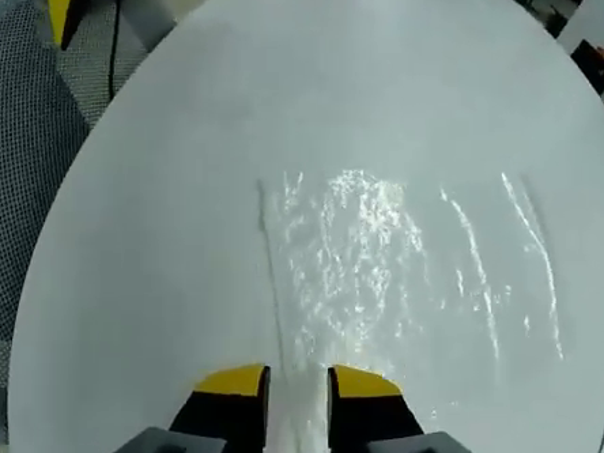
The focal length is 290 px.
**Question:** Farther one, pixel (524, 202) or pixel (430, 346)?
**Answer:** Pixel (524, 202).

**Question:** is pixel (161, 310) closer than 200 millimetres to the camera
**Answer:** Yes.

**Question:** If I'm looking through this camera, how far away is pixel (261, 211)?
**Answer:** 172 millimetres.

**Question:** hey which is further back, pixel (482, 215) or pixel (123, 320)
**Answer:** Pixel (482, 215).

